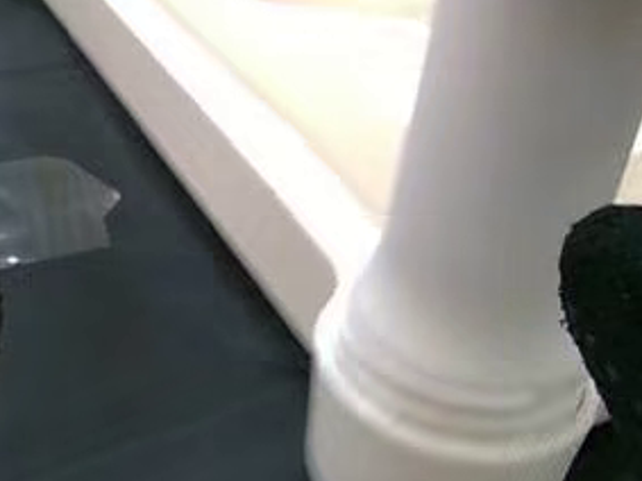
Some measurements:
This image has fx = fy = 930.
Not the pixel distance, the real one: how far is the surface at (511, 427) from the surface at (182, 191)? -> 6.1 inches
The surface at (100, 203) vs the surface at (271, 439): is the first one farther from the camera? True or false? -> True
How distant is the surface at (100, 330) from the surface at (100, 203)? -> 2.4 inches
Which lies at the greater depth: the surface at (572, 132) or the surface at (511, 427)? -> The surface at (511, 427)
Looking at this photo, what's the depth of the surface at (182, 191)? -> 11.9 inches
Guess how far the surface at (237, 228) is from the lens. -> 10.7 inches
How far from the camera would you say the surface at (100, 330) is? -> 9.6 inches
